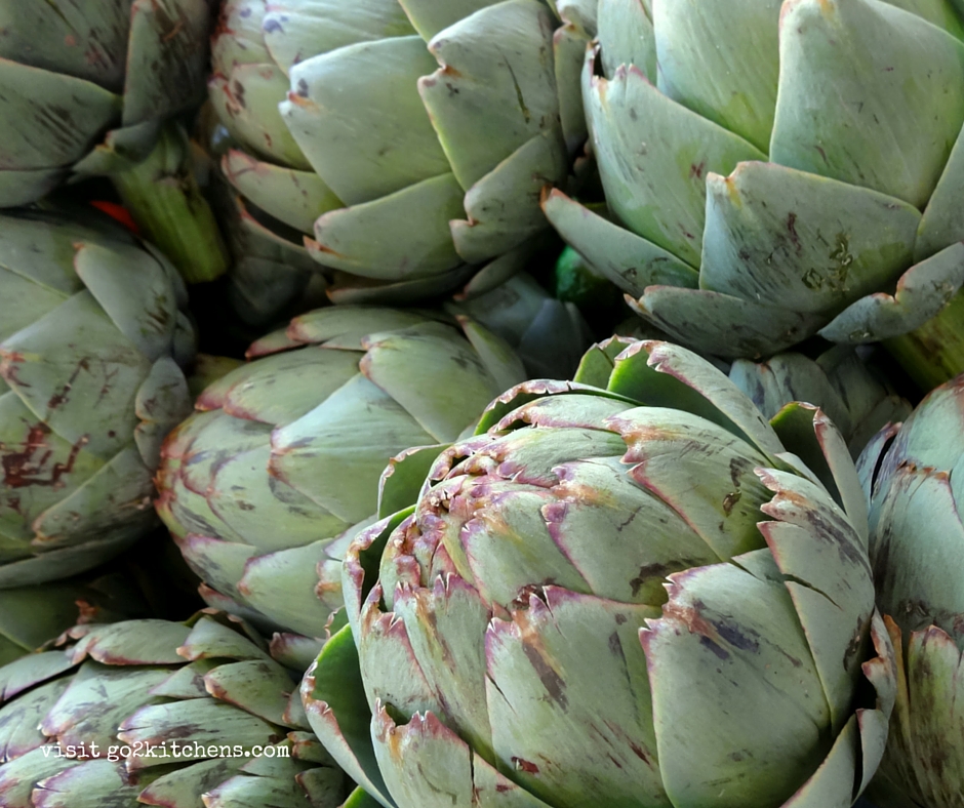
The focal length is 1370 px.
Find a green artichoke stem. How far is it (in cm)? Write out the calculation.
Pixel: (174, 207)
Opposite edges: (150, 154), (207, 279)
Apparent span = sqrt((207 - 150)^2 + (279 - 154)^2) = 137 px
Physical span: about 3.9 cm
Depth = focal length * physical span / apparent span = 1370 * 3.9 / 137 = 39.0 cm
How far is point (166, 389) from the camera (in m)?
0.362
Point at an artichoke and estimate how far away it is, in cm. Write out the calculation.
Pixel: (314, 451)
Opposite edges: (194, 568), (446, 319)
Apparent span = sqrt((446 - 194)^2 + (568 - 319)^2) = 354 px
Physical span: about 8.8 cm
Depth = focal length * physical span / apparent span = 1370 * 8.8 / 354 = 34.1 cm
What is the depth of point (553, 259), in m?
0.413
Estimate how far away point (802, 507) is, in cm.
25.7
